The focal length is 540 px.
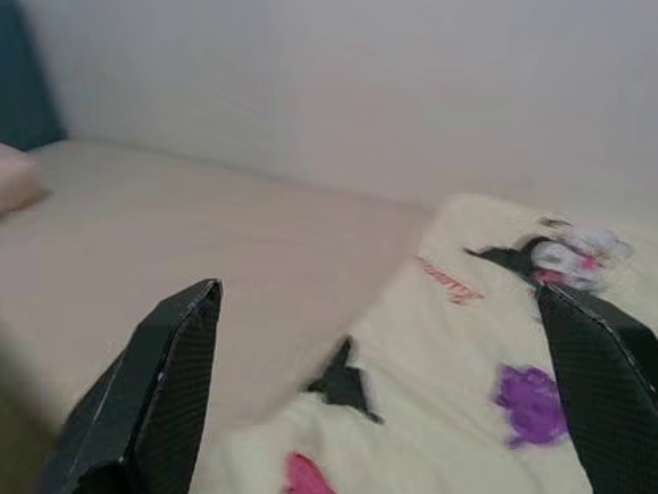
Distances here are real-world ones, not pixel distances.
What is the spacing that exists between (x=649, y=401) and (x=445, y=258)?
2.770ft

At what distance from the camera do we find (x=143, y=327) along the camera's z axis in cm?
8.9

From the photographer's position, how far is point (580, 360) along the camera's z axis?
0.094 m

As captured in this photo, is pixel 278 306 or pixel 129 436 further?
pixel 278 306

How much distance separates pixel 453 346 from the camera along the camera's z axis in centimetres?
74.4

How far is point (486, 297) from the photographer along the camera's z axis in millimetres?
818

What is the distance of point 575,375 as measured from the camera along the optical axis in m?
0.097

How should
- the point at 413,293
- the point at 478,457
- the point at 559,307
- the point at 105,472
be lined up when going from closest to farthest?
1. the point at 105,472
2. the point at 559,307
3. the point at 478,457
4. the point at 413,293

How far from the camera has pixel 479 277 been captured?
856 millimetres

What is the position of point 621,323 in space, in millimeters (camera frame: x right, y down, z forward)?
(48, 12, 86)

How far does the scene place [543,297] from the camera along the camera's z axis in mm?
113

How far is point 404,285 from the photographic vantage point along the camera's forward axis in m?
0.840

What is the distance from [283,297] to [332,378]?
0.777 feet

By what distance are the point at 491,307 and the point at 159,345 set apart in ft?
2.534

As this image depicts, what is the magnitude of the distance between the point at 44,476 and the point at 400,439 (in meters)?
0.571

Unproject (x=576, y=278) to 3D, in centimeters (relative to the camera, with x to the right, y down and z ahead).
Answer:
(40.7, 5.1, 86.6)

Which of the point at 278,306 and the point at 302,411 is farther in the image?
the point at 278,306
